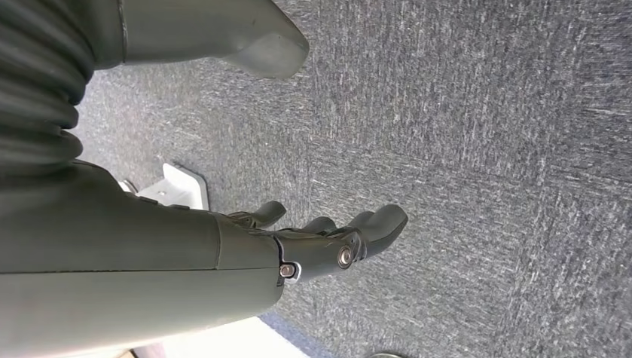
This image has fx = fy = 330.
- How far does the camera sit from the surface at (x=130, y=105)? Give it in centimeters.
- It's about 147 cm away.
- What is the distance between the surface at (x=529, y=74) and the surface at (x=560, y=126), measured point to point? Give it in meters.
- I get 0.09 m.
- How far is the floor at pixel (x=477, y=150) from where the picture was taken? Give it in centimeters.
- It's 56 cm away.
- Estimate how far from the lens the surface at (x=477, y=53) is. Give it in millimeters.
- Maybe 519 mm.
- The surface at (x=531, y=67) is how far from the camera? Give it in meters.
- I'd estimate 0.48 m.
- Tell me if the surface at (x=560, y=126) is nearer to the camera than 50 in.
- Yes
